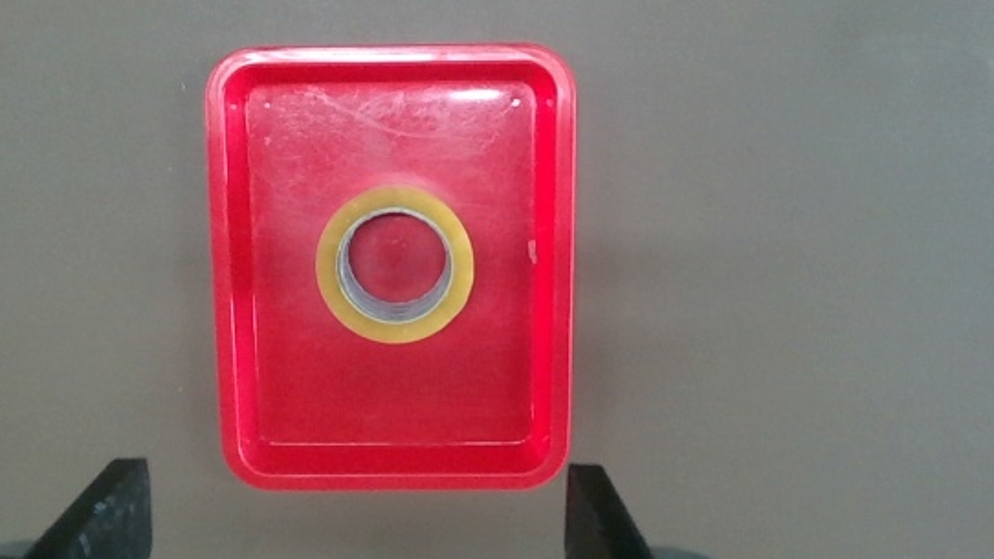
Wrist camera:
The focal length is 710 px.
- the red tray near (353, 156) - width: 263 mm
